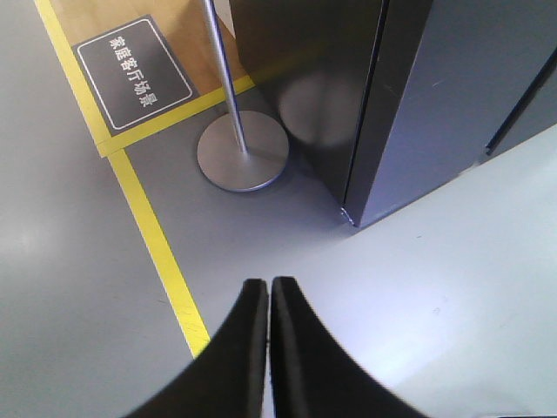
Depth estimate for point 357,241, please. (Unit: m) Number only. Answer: 1.123
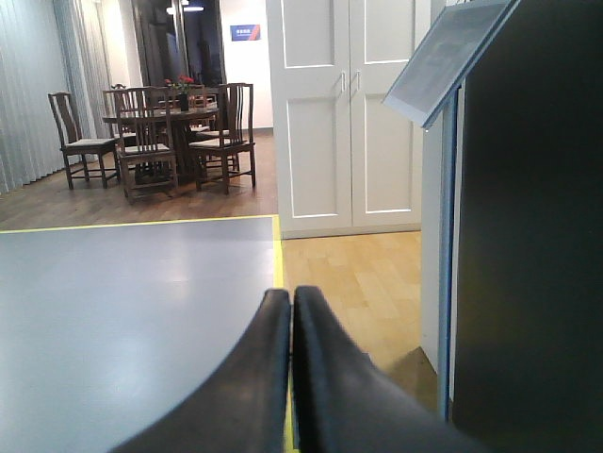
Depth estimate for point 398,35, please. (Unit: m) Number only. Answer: 2.443
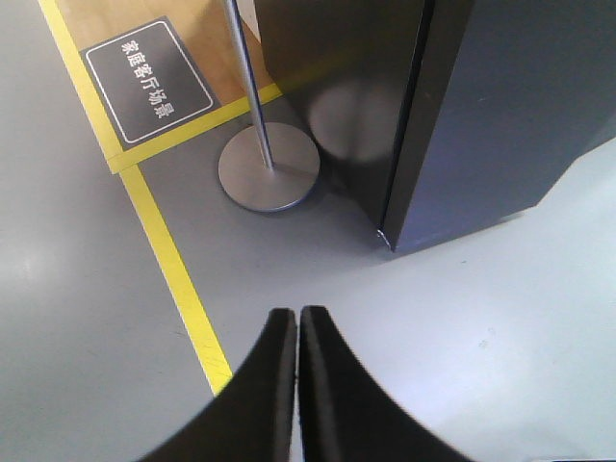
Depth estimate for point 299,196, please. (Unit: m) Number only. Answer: 1.186
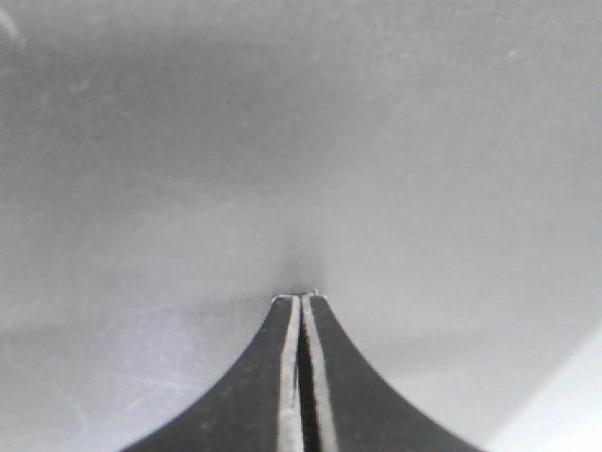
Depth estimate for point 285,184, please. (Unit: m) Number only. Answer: 0.103
